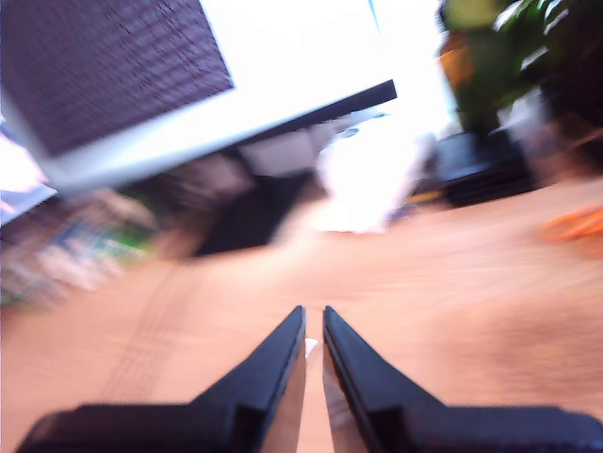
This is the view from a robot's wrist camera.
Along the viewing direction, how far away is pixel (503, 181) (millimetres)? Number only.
386
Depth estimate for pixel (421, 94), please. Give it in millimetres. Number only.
545
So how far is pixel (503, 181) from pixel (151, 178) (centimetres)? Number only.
52.8
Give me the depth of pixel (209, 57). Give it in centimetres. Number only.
43.0
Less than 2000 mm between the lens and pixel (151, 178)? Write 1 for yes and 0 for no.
1
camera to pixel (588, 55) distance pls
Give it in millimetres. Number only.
377
